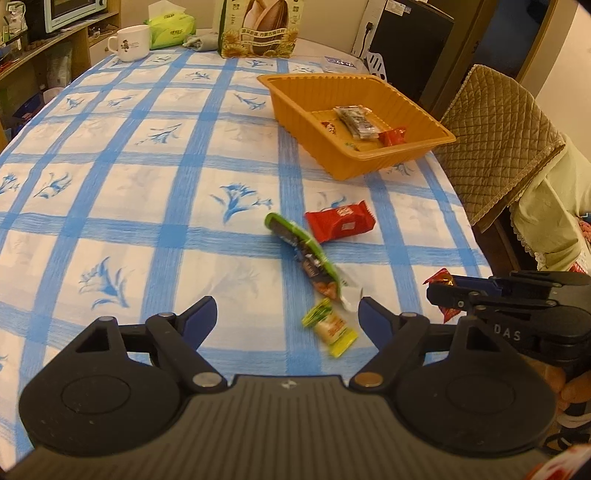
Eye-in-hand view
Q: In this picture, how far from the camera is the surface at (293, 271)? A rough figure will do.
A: about 26 centimeters
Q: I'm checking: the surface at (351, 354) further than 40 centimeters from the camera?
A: nope
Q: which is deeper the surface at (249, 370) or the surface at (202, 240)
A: the surface at (202, 240)
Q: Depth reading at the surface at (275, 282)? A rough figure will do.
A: about 25 centimeters
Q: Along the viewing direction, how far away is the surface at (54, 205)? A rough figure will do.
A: about 24 centimeters
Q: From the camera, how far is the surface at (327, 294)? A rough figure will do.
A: about 24 centimeters
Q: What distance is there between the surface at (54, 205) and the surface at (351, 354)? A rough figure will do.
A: about 36 centimeters
